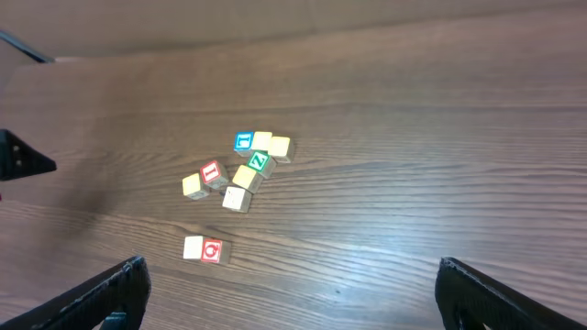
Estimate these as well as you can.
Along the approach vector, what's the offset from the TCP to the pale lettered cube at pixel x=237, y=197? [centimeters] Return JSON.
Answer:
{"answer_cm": 30.6}
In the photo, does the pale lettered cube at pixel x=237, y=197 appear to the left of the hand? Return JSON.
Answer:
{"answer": true}
